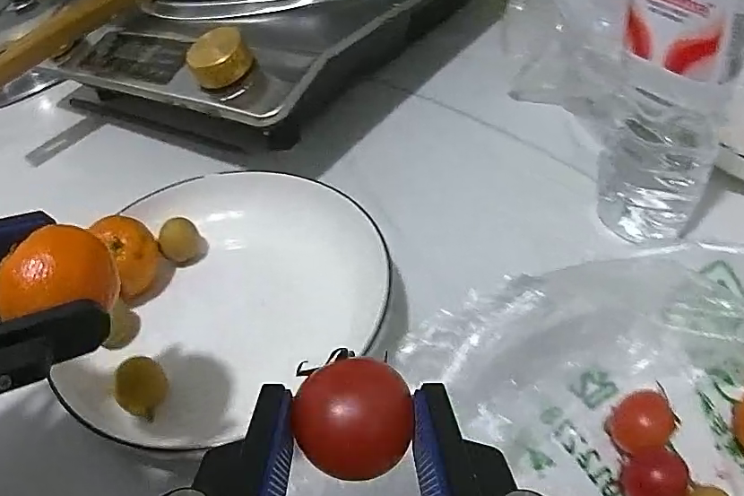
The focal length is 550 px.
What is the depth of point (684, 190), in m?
0.265
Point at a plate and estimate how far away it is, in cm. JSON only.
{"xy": [291, 276], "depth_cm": 29.2}
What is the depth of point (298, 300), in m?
0.279
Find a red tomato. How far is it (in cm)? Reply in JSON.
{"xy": [350, 418], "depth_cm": 11.1}
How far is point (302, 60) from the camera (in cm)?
32.7
